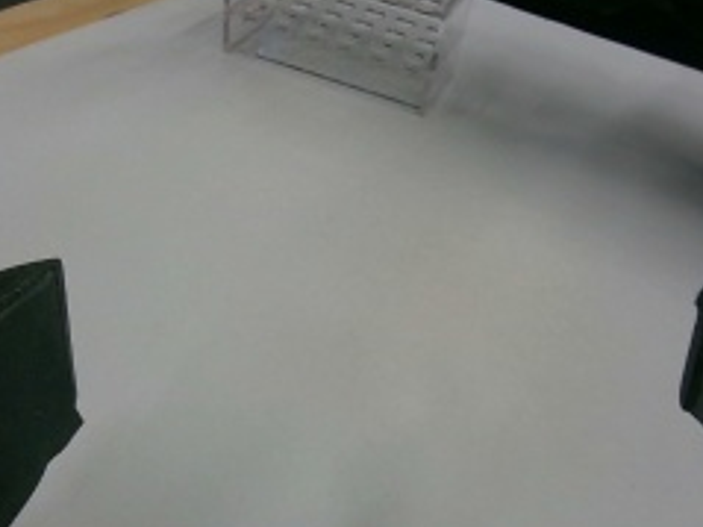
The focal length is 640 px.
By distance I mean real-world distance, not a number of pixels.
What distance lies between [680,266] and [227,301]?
0.245 meters

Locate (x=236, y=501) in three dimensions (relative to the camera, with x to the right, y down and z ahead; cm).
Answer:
(-4.1, 8.4, 22.4)

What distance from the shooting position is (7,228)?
0.301 m

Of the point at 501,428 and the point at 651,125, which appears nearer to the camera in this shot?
the point at 501,428

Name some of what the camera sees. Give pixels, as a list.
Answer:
- clear rack (351, 10)

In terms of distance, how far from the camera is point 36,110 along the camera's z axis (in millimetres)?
374

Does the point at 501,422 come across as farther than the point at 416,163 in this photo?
No

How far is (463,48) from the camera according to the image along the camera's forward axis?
52.3 centimetres

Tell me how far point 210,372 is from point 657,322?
21.7cm

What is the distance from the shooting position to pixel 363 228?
0.342 m

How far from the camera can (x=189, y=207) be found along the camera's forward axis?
0.334 metres

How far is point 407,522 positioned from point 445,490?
2.0cm

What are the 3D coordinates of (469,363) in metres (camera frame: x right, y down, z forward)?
(0.052, 0.044, 0.286)

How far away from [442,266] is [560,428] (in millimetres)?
99

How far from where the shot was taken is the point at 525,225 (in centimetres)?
36.5

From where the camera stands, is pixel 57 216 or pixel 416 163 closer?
pixel 57 216

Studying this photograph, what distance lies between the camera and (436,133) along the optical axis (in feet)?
1.380

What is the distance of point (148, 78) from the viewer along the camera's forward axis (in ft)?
1.373
